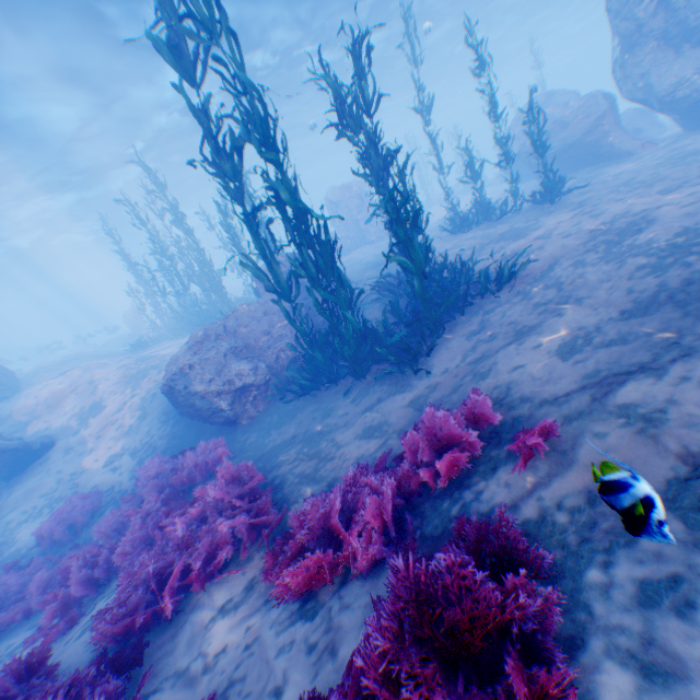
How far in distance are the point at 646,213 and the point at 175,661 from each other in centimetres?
936

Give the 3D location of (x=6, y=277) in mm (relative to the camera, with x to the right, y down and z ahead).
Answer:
(-43213, -9137, 43969)

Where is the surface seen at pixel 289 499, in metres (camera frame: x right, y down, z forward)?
(-0.89, 2.18, 5.12)

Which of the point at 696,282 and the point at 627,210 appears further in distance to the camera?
the point at 627,210

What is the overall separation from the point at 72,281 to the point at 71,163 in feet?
177

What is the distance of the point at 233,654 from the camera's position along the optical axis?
312 cm

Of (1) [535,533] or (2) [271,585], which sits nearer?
(1) [535,533]

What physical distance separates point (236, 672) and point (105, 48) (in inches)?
891

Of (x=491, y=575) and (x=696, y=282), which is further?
(x=696, y=282)

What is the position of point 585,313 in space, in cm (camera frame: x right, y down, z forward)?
(320, -50, 475)

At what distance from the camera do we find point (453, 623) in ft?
5.77

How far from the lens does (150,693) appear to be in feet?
10.1

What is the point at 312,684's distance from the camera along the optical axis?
7.98 ft

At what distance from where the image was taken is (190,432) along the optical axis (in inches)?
383

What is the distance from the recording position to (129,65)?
17094 mm

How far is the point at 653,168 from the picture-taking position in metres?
9.37

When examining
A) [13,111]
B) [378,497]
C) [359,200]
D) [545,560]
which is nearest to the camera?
[545,560]

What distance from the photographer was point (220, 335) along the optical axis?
1012 centimetres

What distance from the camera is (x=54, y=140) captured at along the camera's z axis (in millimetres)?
20453

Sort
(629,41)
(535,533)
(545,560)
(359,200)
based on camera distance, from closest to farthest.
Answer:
(545,560)
(535,533)
(629,41)
(359,200)

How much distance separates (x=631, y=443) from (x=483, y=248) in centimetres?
777

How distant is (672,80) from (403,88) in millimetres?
34140

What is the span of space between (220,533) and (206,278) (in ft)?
45.1
